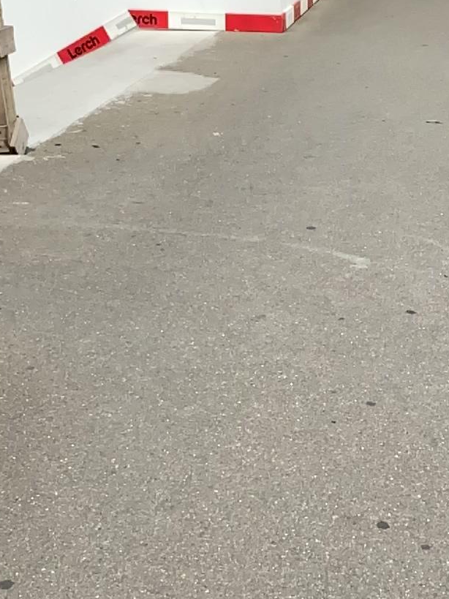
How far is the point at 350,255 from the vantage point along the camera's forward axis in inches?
171

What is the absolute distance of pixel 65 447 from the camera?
2.95m

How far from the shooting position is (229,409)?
314 centimetres

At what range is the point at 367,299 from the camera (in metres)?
3.92

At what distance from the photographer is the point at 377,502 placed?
266 cm

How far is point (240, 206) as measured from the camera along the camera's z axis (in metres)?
4.96

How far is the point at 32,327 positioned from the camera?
373 centimetres

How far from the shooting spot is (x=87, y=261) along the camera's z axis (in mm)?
4352

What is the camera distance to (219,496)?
2701mm
